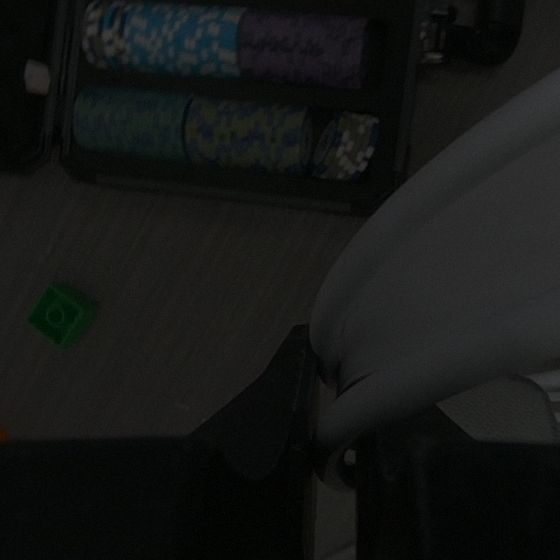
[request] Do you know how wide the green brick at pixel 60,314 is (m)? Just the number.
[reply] 0.038
